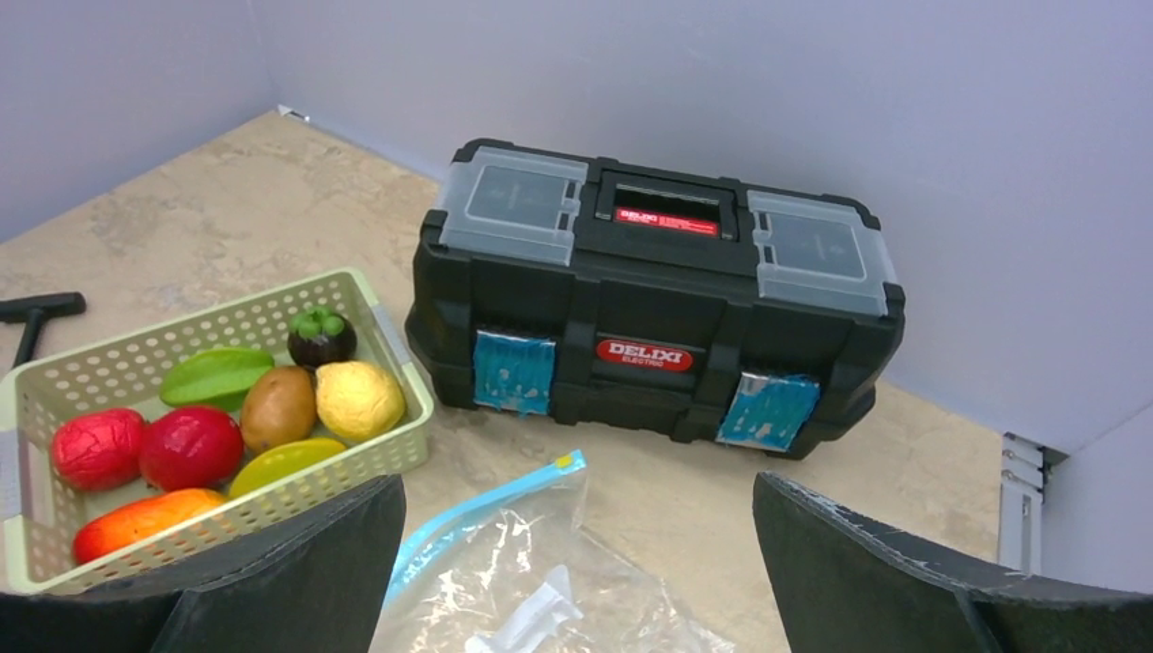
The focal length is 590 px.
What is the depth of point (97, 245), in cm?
69.2
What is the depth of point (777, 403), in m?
0.494
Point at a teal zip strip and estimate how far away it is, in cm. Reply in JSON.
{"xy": [418, 554], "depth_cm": 43.7}
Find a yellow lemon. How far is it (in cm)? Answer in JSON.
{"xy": [358, 388], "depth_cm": 52.2}
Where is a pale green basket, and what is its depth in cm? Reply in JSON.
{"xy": [106, 374], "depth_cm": 52.4}
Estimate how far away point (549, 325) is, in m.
0.484
